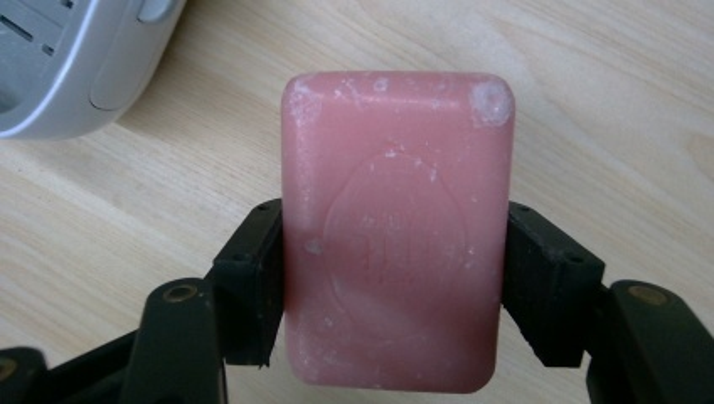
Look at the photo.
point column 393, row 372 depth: 85 mm.
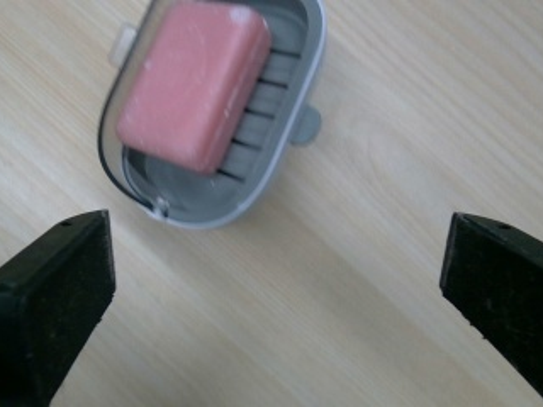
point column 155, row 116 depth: 166 mm.
